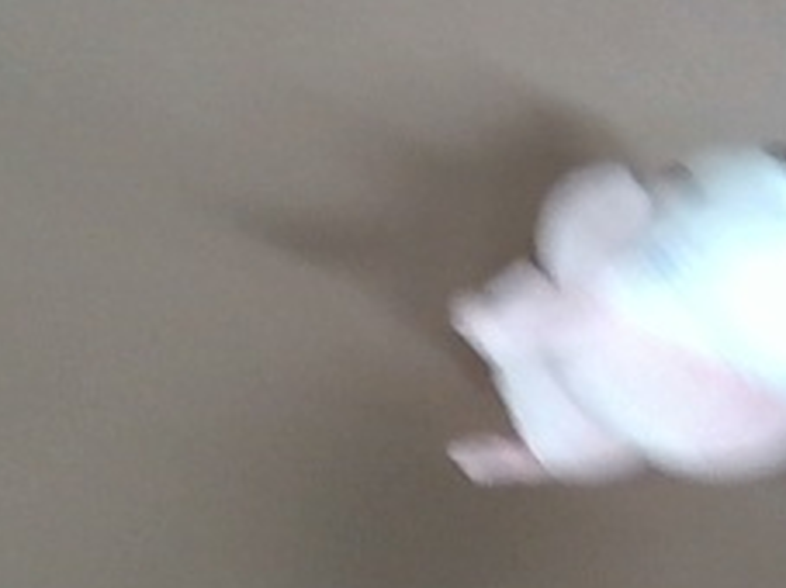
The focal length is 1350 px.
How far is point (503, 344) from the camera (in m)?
0.42
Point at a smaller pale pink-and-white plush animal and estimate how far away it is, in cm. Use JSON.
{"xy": [676, 326], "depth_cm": 42.2}
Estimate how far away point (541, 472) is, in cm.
59.4
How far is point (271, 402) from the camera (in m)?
0.56
